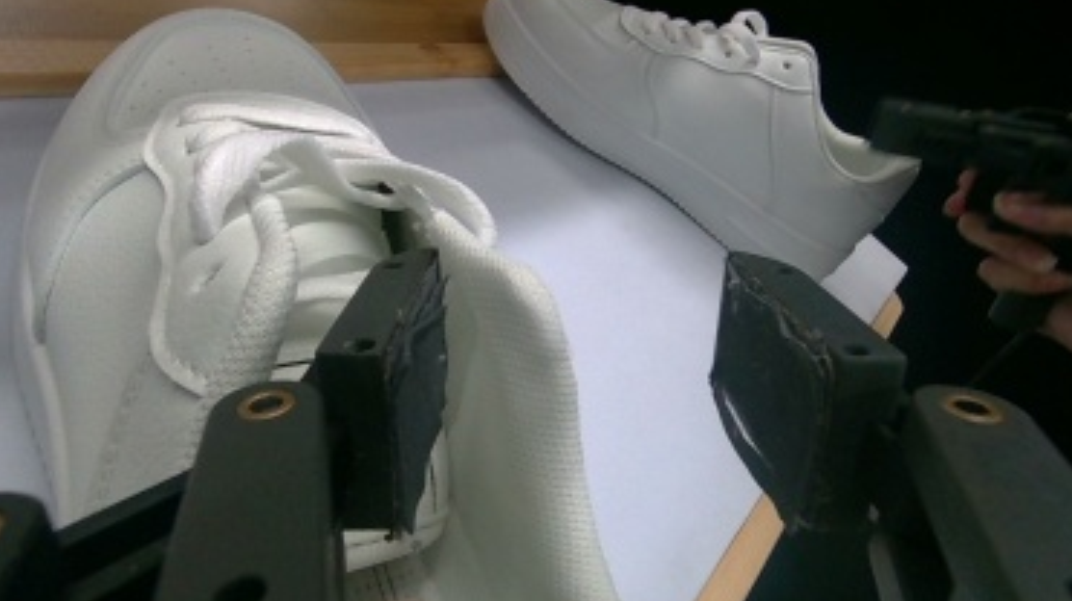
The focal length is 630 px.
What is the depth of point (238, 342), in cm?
8.9
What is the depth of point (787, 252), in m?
0.38
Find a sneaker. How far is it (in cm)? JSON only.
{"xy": [686, 99], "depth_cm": 35.7}
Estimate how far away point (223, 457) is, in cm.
6.5
